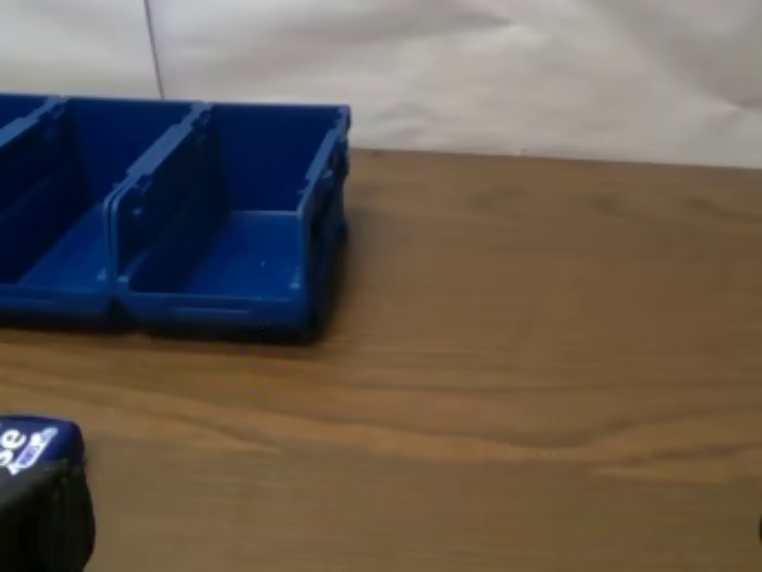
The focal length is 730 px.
Which way should the blue wrapper slide to get closer to the centre of the photo, left or right?
1) right
2) left
1

If I tell the robot to shift its gripper leftward in the camera frame, will that help it reach the blue wrapper?
1) yes
2) no
1

